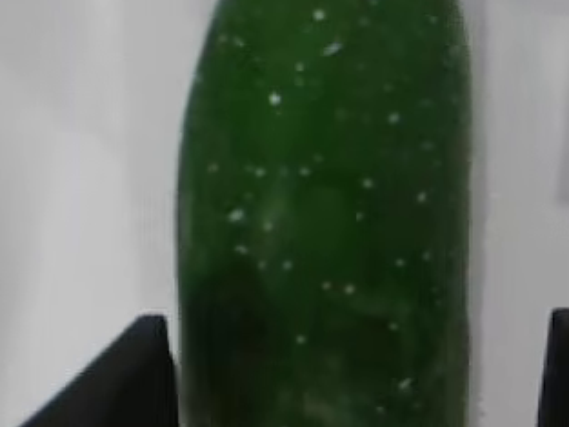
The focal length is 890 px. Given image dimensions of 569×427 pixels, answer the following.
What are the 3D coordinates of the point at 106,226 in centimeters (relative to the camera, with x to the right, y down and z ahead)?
(-3.1, 0.2, 16.1)

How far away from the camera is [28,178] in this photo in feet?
0.53

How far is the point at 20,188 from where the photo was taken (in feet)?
0.53

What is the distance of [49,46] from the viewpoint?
15.3cm

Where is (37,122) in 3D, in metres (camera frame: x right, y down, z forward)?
(-0.042, -0.016, 0.157)

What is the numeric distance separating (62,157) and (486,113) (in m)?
0.07

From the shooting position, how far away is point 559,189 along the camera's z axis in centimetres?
14.8

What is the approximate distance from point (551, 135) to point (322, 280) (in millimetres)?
68

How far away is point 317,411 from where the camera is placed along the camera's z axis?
98 mm

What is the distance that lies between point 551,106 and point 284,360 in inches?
2.86

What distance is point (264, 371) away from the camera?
99 millimetres

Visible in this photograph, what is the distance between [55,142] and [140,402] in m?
0.07

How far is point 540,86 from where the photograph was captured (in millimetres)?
144

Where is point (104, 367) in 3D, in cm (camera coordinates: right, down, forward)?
(-2.0, 1.7, 10.4)

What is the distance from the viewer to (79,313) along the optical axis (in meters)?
0.17

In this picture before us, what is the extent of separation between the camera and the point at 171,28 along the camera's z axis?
14.9 cm
